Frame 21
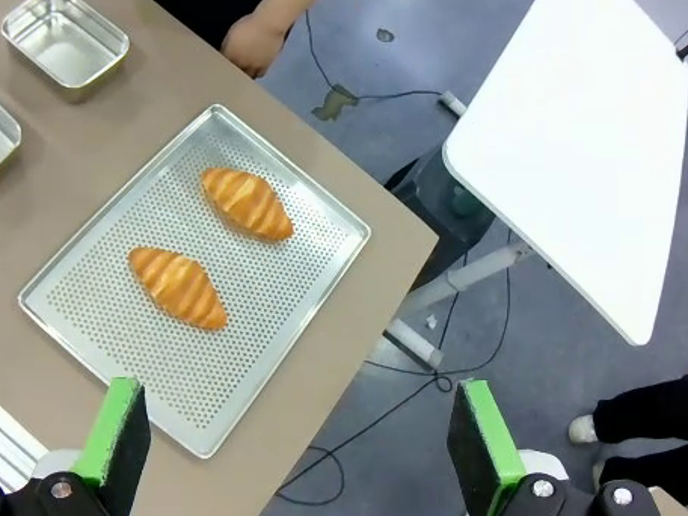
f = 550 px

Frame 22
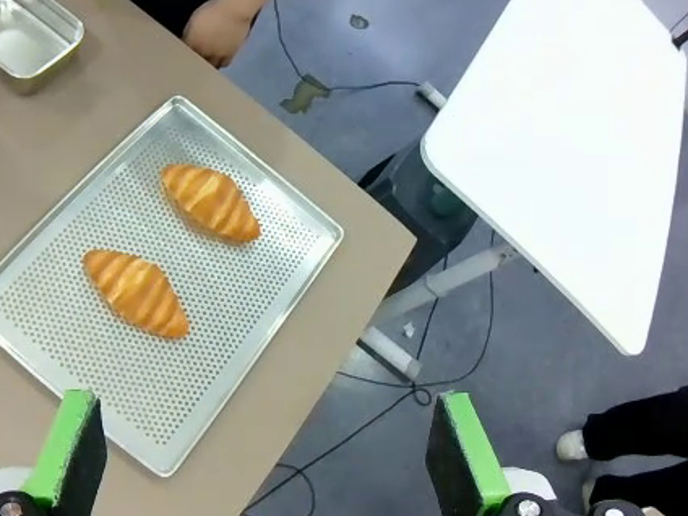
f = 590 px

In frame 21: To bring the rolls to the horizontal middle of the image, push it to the right.
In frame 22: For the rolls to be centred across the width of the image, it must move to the right.
